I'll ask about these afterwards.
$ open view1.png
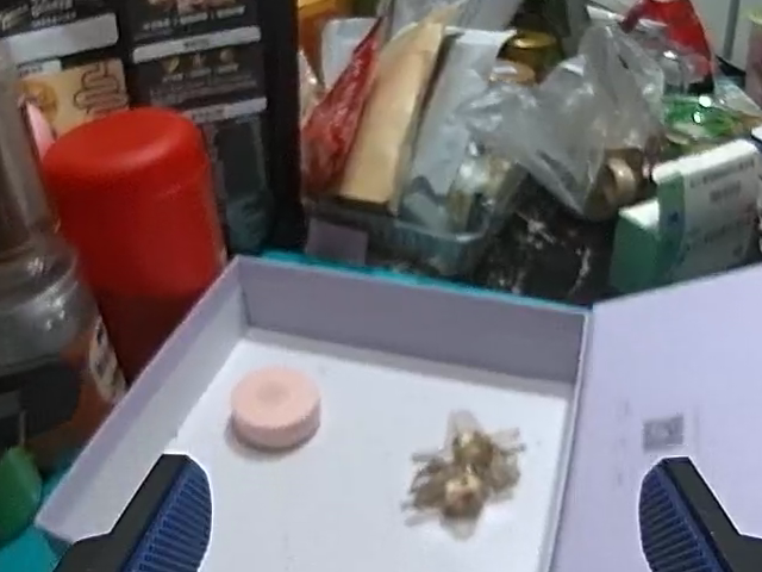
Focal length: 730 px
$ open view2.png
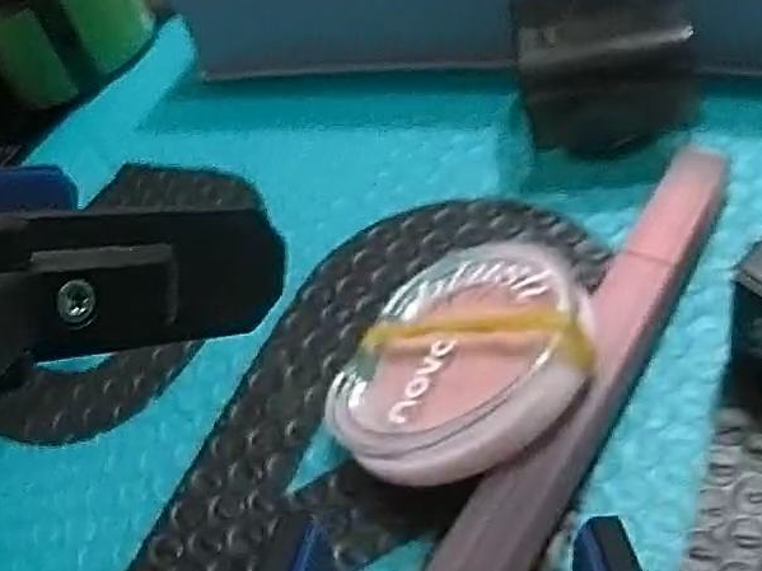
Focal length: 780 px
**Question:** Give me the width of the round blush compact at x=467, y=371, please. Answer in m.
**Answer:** 0.052

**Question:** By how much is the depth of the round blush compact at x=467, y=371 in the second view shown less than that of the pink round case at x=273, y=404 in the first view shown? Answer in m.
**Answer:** 0.256

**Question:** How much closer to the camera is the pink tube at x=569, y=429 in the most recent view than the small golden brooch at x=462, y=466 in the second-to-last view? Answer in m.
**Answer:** 0.219

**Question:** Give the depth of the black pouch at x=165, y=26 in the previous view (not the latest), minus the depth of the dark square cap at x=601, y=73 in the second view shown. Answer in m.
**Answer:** 0.268

